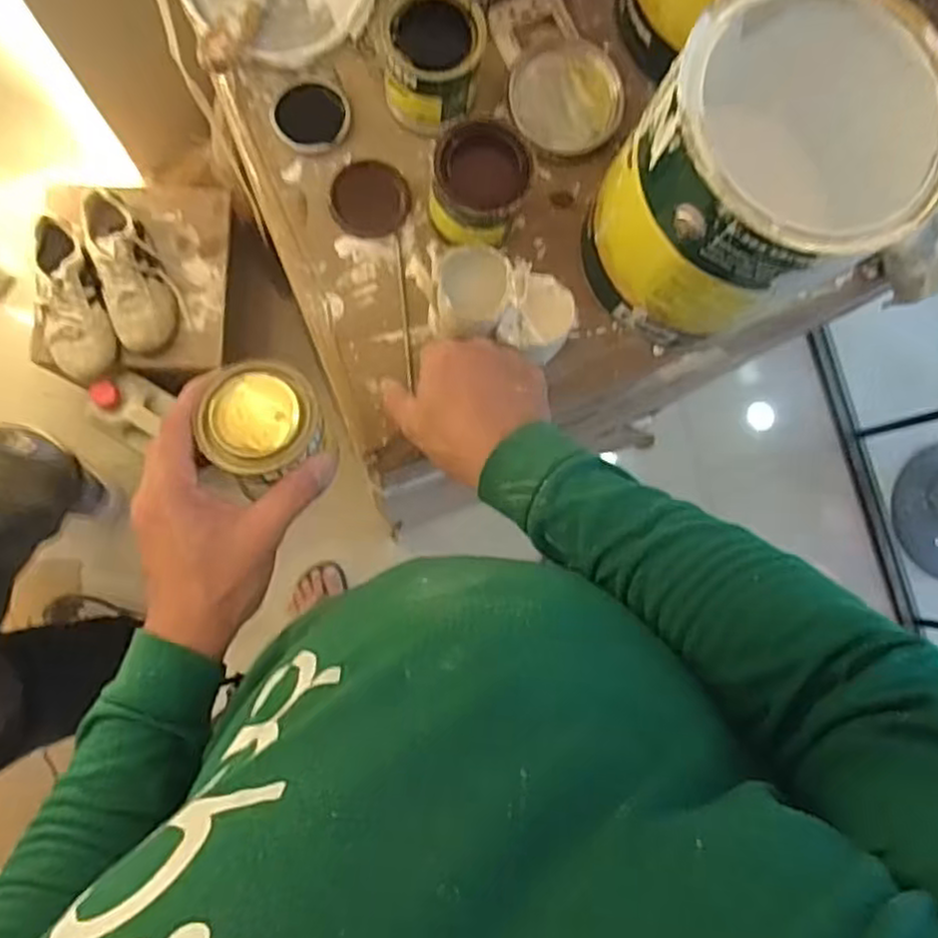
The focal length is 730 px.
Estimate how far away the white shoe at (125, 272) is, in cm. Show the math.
Edge pixels: (103, 188), (158, 352)
Real span across the view ~ 27.0 cm
Apparent span = sqrt((158 - 103)**2 + (352 - 188)**2) = 173 px
Distance = focal length * real span / apparent span = 730 * 27.0 / 173 = 113.9 cm
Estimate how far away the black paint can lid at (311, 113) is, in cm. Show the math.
Edge pixels: (271, 117), (351, 117)
Real span across the view ~ 6.2 cm
Apparent span = 351 - 271 = 80 px
Distance = focal length * real span / apparent span = 730 * 6.2 / 80 = 56.6 cm
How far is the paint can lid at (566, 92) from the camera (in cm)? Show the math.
Edge pixels: (568, 39), (567, 158)
Real span across the view ~ 9.5 cm
Apparent span = sqrt((568 - 567)**2 + (158 - 39)**2) = 119 px
Distance = focal length * real span / apparent span = 730 * 9.5 / 119 = 58.3 cm
